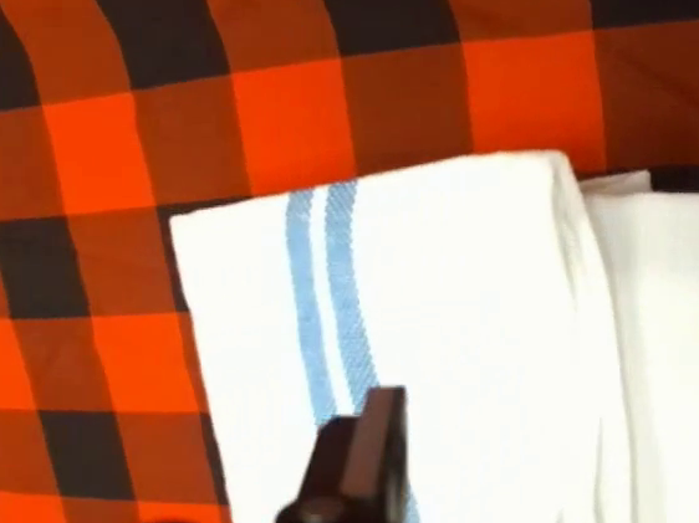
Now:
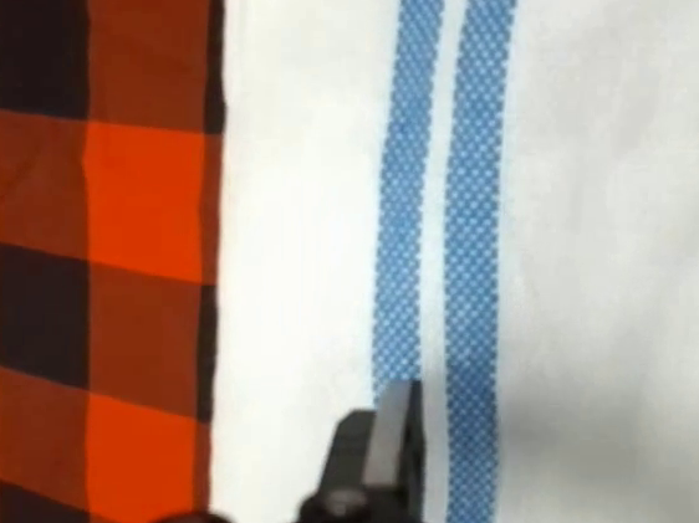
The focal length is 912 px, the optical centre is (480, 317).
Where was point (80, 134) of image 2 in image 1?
[88, 327]
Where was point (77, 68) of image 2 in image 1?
[75, 283]
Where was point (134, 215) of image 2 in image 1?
[140, 374]
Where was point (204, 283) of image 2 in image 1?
[201, 411]
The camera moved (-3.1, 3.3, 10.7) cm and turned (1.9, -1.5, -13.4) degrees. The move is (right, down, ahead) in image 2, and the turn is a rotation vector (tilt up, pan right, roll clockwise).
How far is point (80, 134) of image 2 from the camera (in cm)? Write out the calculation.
Match in image 1: (88, 327)
Lens distortion: small
Without the rotation = (88, 327) rotated by (-1.9, 1.5, 13.4) degrees = (121, 269)
Shift in y = 269 - 134 = 135 px
Pixels from centre = 269 - 317 = -48 px
Depth = (focal length * move down - pixels from centre * move ahead) / shift = (912 * 3.3 - (-48) * 10.7) / 135 = (3009.6 - (-513.6)) / 135 = 3523.2 / 135 = 26.1 cm
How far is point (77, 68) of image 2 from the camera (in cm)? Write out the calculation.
Match in image 1: (75, 283)
Lens distortion: small
Without the rotation = (75, 283) rotated by (-1.9, 1.5, 13.4) degrees = (119, 224)
Shift in y = 224 - 68 = 156 px
Pixels from centre = 224 - 317 = -93 px
Depth = (focal length * move down - pixels from centre * move ahead) / shift = (912 * 3.3 - (-93) * 10.7) / 156 = (3009.6 - (-995.1)) / 156 = 4004.7 / 156 = 25.7 cm
